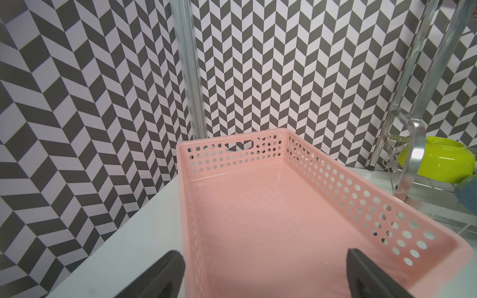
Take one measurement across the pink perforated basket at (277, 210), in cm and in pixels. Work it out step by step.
Real size ≈ 27.3 cm
Edge pixels: (181, 213), (420, 213)
Size in pixels = 420 - 181 = 239 px
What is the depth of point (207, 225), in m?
0.266
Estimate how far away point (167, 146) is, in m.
0.428
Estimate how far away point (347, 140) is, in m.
0.462
